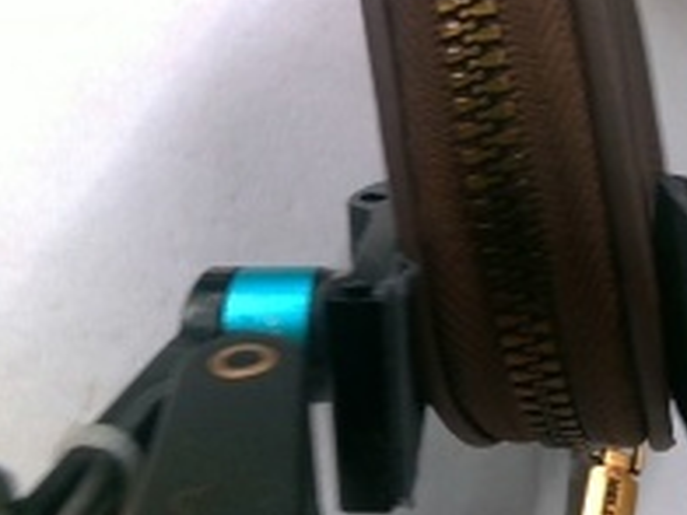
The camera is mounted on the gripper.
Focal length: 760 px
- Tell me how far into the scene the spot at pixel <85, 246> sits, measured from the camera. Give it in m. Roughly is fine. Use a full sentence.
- In this image, the depth of the spot at pixel <85, 246> is roughly 0.14 meters.
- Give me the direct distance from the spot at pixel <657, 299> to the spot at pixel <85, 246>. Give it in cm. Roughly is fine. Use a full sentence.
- The distance separating the spot at pixel <657, 299> and the spot at pixel <85, 246> is roughly 10 centimeters.
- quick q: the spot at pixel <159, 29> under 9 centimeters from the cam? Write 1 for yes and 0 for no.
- 0
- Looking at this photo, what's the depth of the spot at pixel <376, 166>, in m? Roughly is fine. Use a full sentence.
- Relative to the camera, the spot at pixel <376, 166> sits at a depth of 0.17 meters.
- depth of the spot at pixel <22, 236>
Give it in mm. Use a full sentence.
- The spot at pixel <22, 236> has a depth from the camera of 141 millimeters.
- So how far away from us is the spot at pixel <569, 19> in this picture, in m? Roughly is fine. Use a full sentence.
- The camera is separated from the spot at pixel <569, 19> by 0.08 meters.
